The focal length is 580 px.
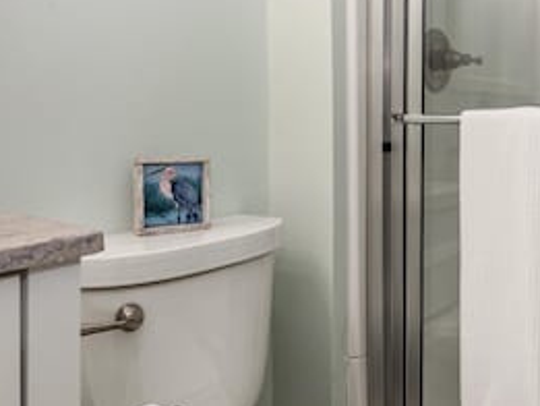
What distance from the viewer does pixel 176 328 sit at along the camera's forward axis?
3.12 feet

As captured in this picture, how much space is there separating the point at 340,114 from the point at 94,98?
503 mm

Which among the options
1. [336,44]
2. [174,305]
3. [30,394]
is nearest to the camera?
[30,394]

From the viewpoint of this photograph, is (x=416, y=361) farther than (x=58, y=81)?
Yes

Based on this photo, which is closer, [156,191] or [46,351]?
[46,351]

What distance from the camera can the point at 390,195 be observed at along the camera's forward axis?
1292 mm

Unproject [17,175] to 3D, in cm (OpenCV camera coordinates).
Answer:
(-39, -5, 96)

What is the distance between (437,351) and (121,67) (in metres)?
0.88

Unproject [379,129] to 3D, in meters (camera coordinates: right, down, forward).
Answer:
(0.25, -0.17, 1.27)

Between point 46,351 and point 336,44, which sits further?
point 336,44

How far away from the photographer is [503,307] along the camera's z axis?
104cm

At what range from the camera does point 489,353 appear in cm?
107

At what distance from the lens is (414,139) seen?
124cm

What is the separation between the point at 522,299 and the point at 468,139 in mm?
301

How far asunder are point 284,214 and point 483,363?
0.52m

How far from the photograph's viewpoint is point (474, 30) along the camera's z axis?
1133 mm

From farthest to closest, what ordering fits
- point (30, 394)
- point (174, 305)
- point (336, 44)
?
point (336, 44)
point (174, 305)
point (30, 394)

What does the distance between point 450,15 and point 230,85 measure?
0.50 metres

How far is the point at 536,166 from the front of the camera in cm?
97

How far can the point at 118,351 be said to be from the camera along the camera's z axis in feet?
2.98

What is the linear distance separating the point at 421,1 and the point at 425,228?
50cm

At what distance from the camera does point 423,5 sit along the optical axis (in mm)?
1197

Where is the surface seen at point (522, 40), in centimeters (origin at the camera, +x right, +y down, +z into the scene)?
(49, -32, 106)
